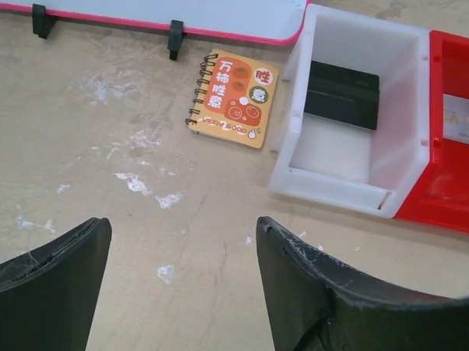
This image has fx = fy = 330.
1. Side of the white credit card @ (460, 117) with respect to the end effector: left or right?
right
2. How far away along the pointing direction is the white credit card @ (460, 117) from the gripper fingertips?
~210 mm
